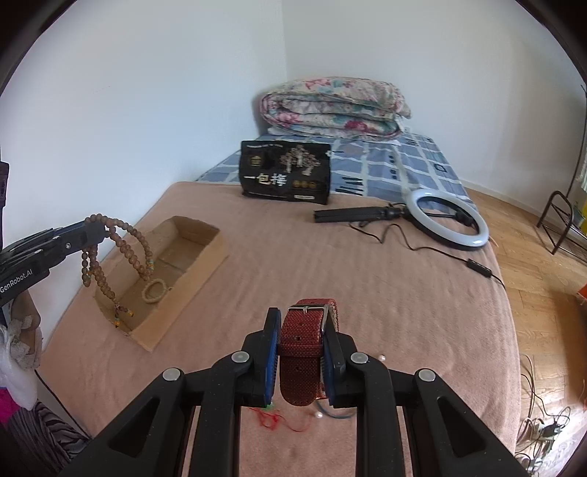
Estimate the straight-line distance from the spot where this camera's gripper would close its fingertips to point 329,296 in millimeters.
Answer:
242

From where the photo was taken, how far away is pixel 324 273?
39.8 centimetres

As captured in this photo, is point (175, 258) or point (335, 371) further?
point (175, 258)

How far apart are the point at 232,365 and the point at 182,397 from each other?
0.072 ft

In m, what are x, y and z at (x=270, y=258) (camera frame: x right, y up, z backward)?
(-0.048, -0.006, -0.431)

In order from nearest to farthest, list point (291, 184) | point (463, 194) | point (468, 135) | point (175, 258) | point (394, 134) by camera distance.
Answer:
point (175, 258) → point (291, 184) → point (463, 194) → point (394, 134) → point (468, 135)

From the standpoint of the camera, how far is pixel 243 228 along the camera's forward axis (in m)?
0.500

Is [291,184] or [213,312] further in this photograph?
[291,184]

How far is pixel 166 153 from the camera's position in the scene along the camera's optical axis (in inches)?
24.10

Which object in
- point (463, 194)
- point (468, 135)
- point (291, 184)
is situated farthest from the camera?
point (468, 135)

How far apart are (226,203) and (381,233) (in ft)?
1.318

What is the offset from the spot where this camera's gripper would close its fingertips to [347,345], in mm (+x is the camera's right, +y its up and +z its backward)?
(20, -1, 43)

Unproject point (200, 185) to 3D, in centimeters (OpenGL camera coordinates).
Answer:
(-30.6, 22.5, -66.1)

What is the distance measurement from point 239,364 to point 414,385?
0.063 m

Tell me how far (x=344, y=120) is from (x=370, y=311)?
38.24 inches

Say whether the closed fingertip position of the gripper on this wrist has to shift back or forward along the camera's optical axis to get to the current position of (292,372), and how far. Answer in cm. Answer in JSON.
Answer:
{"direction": "back", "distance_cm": 3.9}

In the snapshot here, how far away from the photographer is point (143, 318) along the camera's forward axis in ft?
1.088

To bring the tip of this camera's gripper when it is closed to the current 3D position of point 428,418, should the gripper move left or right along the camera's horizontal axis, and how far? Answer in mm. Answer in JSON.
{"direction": "right", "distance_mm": 37}

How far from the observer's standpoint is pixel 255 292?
37.6 centimetres

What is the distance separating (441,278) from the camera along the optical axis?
0.368 m

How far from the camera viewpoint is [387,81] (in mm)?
1038

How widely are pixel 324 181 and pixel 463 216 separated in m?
0.390

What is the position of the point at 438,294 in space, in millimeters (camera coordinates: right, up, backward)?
(257, -71, -343)

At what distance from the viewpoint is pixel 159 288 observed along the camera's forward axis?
0.380 m

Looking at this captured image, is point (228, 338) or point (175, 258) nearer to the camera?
point (228, 338)

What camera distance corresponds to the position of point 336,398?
0.064 m

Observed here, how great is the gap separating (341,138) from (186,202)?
0.803 metres
